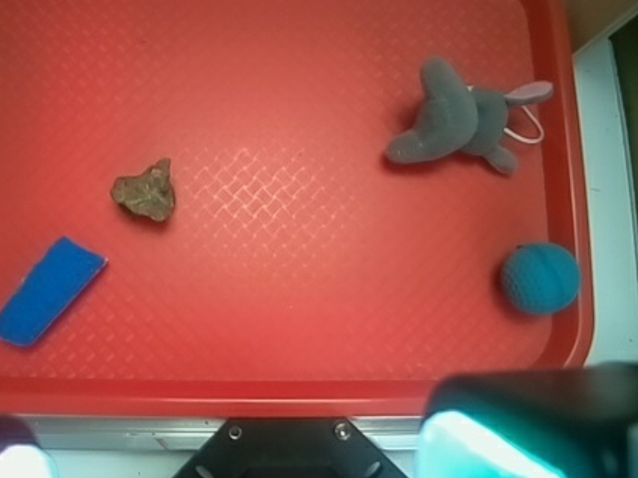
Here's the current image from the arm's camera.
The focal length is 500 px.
**Estimate how far from the lens the spot at (171, 279) is.**
About 0.284 metres

**Is the spot at (261, 275) less than 0.14 metres from the camera? Answer yes or no.**
No

**What's the z-distance of the rock at (144, 189) from the camera?**
About 0.263 metres

**What's the camera's distance to the spot at (252, 457)?**
About 0.264 metres

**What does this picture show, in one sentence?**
It shows a red tray seen from above with a few small objects spread out on it, including a grey plush toy and a teal ball.

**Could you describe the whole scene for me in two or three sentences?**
A red tray with a textured surface holds a few scattered items: a grey plush toy, a teal ball, a rough brown rock-like lump and a flat blue block. The dark parts of a gripper show along the bottom edge, with a bright teal glow at the lower right. Pale surfaces are visible beyond the tray's rim.

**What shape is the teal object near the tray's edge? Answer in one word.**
Round

